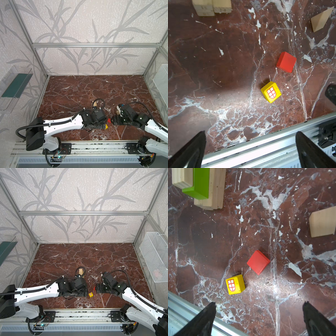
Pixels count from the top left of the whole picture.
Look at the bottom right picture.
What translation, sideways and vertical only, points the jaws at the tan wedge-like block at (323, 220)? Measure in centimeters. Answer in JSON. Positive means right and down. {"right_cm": 9.0, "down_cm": -6.6}
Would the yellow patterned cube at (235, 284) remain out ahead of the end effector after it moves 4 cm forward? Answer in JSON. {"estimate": true}
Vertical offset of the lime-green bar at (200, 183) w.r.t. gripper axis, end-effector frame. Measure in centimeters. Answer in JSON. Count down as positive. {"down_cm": -11.3}
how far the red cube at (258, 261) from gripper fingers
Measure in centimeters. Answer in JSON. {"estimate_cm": 8.0}
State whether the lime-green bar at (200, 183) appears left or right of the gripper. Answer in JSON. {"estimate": "left"}
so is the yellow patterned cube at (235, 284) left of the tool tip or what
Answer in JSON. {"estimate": true}
